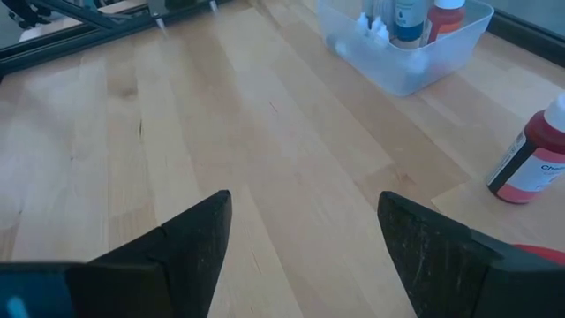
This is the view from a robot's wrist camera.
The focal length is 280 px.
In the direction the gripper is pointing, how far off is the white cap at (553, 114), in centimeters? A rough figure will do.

Around 8 cm forward.

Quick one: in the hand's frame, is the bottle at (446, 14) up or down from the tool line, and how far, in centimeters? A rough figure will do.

Move the gripper 9 cm up.

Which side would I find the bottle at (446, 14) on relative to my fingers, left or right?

Confirmed: right.

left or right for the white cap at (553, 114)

Confirmed: right.

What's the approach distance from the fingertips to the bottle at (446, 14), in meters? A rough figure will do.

Looks like 0.23 m.

